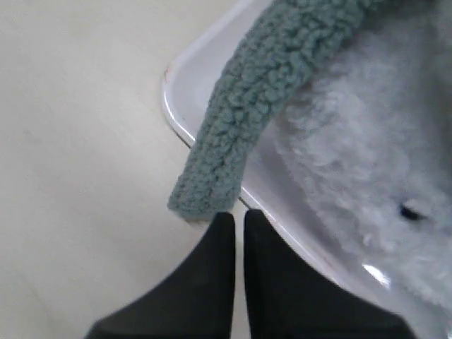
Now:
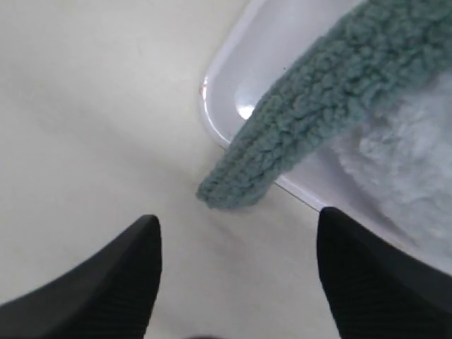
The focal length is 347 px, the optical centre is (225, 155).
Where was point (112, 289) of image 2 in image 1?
on the gripper
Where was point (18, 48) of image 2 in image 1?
[28, 58]
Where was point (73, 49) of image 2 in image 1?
[80, 66]
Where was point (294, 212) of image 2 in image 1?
hidden
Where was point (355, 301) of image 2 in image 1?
on the gripper
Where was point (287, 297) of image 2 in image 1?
out of view
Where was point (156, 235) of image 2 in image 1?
on the gripper
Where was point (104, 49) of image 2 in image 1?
[110, 70]
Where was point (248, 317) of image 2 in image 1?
out of view
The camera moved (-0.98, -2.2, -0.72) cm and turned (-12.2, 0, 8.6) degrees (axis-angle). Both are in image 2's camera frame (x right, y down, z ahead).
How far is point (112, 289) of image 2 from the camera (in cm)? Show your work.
Same point in image 1: it moves with the camera, so can't triangulate
Depth by eye ≈ 7.7 cm
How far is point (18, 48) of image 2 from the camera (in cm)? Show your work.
Same point in image 1: (28, 58)
Lens distortion: small
Without the rotation = (28, 58) rotated by (12.2, 0, -8.6) degrees = (-6, 7)
Disparity in y = 7 - 48 = -41 px
Pixels from centre = 7 - 155 = -148 px
Depth = (focal length × move down - pixels from centre × move ahead) / disparity = (347 × (-2.2) - (-148) × (-0.72)) / (-41) = (-763.4 - 106.56) / (-41) = -869.96 / (-41) = 21.2 cm
